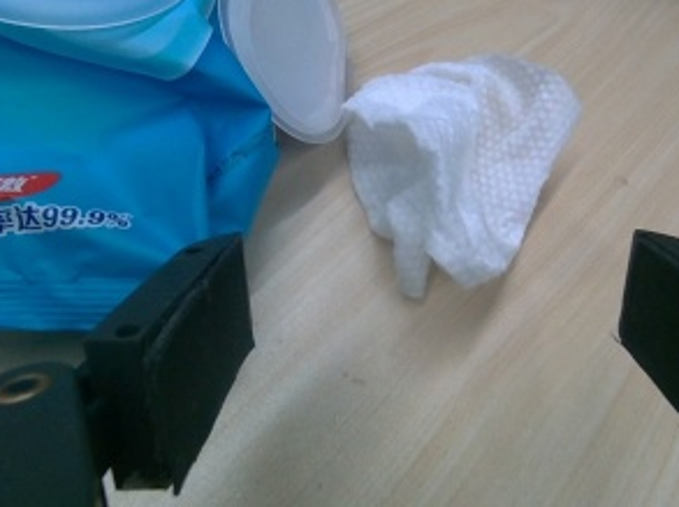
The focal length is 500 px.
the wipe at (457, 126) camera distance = 16.4 cm.
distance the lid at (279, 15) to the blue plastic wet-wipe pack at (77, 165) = 8.5 cm.
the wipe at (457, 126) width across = 7.5 cm.
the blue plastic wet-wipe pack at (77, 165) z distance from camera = 13.1 cm.
